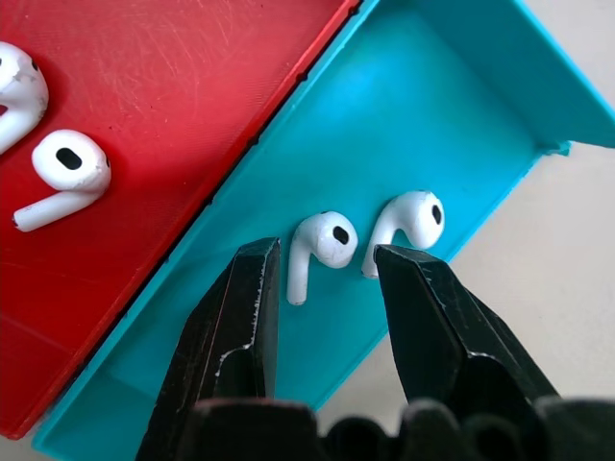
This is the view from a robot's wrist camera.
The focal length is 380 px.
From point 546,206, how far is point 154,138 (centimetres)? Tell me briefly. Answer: The straight-line distance between point 546,206 and point 154,138 is 14.8 cm.
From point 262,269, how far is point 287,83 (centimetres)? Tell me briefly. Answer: The straight-line distance between point 262,269 and point 287,83 is 6.3 cm.
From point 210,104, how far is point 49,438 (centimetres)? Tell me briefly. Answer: The straight-line distance between point 210,104 and point 49,438 is 10.5 cm.
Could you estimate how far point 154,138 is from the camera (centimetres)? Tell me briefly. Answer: The estimated depth of point 154,138 from the camera is 11.6 cm.
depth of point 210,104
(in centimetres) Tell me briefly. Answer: The camera sees point 210,104 at a depth of 11.7 cm.
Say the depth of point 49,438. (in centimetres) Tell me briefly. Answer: Seen from the camera, point 49,438 lies at a depth of 10.1 cm.
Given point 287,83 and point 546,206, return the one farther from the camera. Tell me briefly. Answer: For point 287,83 versus point 546,206, the deeper object is point 546,206.
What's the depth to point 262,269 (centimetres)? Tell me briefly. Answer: Point 262,269 sits 7.7 cm from the camera.
